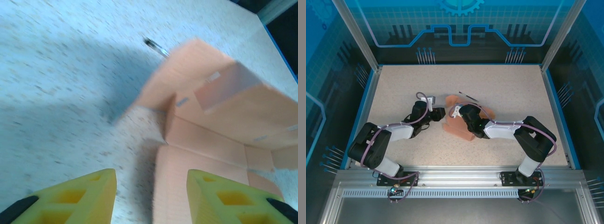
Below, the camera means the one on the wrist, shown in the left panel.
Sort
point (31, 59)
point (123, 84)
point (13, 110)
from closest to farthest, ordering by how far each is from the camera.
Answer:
point (13, 110) < point (31, 59) < point (123, 84)

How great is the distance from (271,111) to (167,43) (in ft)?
0.583

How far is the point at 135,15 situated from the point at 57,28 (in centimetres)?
12.7

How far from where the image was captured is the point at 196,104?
202mm

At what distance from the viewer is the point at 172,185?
18.8 cm

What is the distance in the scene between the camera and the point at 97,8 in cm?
23.8

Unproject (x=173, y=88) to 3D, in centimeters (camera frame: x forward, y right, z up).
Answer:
(17.6, 2.4, 2.3)

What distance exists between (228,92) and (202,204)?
0.096 m

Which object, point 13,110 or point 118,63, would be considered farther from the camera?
point 118,63

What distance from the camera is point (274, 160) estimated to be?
292mm

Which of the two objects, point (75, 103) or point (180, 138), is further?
point (180, 138)

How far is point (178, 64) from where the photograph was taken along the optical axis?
147 millimetres

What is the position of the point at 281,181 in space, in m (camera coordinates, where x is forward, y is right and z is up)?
(0.296, 0.220, -0.115)

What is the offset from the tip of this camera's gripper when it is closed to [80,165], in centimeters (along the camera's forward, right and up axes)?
(5.8, -5.9, -1.0)

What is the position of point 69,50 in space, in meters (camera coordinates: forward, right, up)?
(0.191, -0.084, 0.065)

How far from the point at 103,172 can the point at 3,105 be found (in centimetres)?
11.3

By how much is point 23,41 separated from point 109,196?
169mm

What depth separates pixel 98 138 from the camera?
0.169 m

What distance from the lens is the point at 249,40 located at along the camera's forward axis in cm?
49.8

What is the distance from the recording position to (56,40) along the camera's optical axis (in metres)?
0.187

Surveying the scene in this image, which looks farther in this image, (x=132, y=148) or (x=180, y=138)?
(x=180, y=138)

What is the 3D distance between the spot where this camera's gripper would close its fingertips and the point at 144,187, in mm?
88

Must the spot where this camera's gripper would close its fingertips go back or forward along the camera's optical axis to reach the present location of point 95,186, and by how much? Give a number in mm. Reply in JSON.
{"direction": "back", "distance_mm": 22}

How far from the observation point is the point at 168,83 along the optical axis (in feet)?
0.552

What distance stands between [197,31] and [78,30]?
242mm

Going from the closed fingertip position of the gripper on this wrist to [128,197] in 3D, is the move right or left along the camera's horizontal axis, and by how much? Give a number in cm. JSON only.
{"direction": "left", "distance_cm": 1.9}

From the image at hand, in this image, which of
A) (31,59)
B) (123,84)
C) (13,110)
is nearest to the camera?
(13,110)
